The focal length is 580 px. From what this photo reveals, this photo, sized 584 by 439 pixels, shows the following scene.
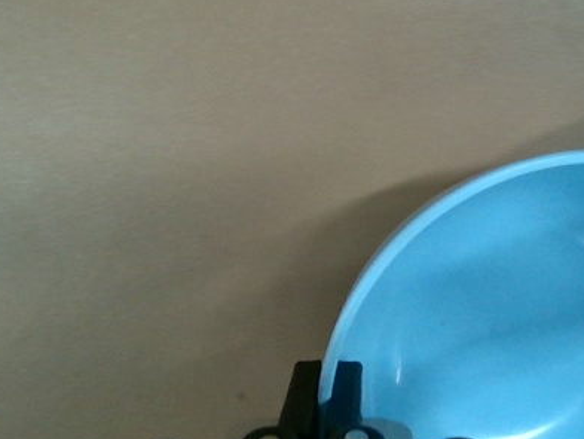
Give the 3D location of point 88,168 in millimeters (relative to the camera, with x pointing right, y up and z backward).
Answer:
(-64, 16, -191)

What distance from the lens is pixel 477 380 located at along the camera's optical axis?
0.584 ft

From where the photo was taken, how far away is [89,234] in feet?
0.643

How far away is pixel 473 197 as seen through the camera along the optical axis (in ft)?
0.535

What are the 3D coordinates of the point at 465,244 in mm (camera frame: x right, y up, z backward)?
(52, -8, -169)

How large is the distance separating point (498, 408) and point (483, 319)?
0.029 metres

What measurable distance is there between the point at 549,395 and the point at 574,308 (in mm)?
28

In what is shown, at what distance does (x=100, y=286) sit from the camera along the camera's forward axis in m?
0.200

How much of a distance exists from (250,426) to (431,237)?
0.092 metres

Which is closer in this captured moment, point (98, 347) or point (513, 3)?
point (513, 3)

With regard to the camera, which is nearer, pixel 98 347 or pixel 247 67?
pixel 247 67

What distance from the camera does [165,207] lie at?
7.55 inches

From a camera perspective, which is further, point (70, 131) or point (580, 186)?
point (70, 131)

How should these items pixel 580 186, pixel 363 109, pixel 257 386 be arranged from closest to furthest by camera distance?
pixel 580 186
pixel 363 109
pixel 257 386

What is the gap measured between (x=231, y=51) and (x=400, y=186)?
0.224 ft

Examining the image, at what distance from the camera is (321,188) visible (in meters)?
0.185

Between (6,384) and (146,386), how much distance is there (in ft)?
0.153

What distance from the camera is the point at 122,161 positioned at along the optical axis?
7.48 inches

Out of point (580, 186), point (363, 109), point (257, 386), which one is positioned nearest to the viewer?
point (580, 186)

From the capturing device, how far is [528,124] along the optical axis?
0.176 m

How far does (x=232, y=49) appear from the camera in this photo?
0.589ft

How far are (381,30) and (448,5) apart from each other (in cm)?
2.2

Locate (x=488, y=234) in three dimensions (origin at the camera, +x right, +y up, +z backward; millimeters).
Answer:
(59, -5, -168)
